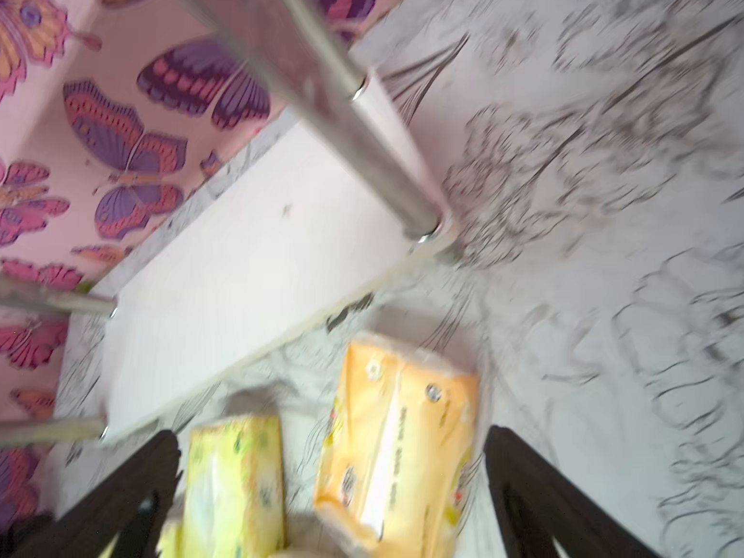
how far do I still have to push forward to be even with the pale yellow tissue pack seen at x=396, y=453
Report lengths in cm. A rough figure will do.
Approximately 9 cm
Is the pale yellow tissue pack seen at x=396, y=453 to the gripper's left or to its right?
Right
